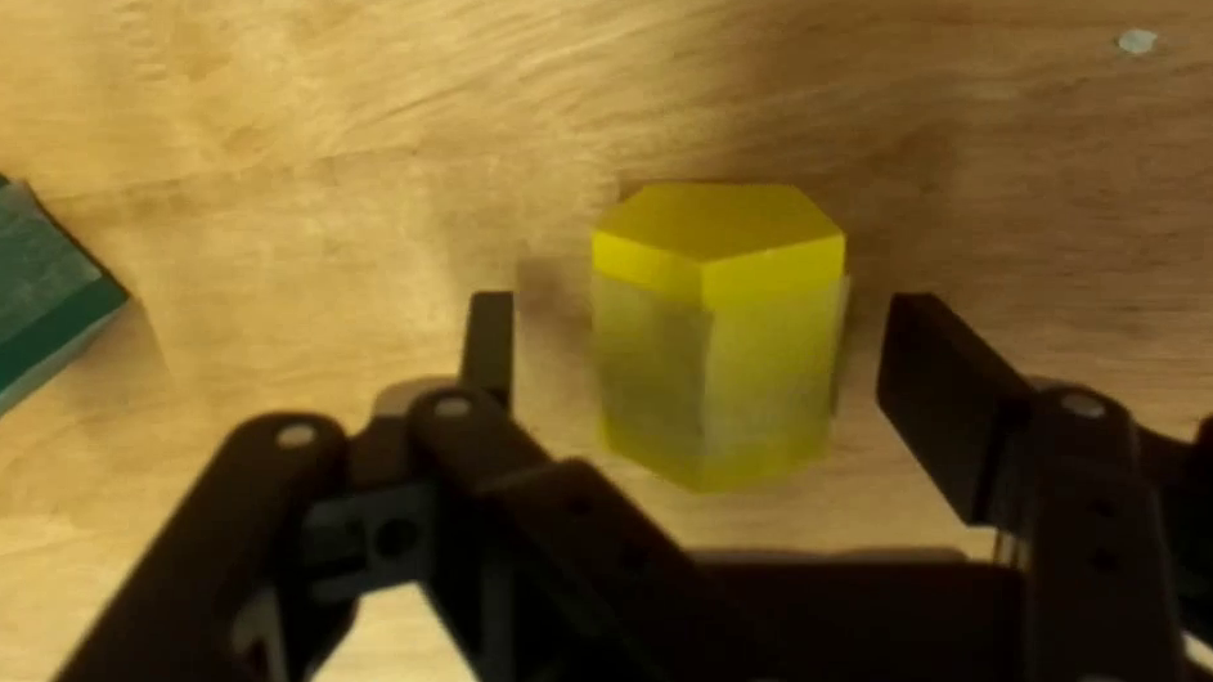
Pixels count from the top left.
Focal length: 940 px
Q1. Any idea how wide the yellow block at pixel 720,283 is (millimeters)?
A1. Around 38 millimeters, I'd say.

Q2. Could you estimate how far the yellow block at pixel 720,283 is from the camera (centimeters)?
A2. That's 13.4 centimeters.

